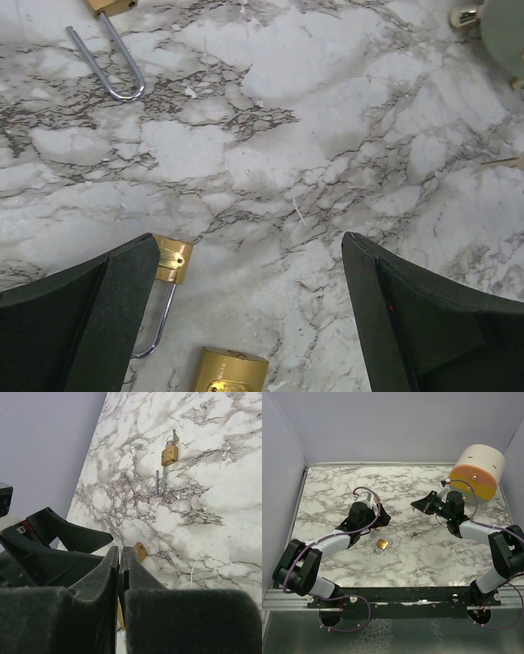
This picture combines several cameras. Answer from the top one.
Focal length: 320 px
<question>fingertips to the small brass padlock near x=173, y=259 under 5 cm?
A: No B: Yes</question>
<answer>A</answer>
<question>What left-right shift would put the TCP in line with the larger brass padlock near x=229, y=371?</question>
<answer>1.6 cm left</answer>
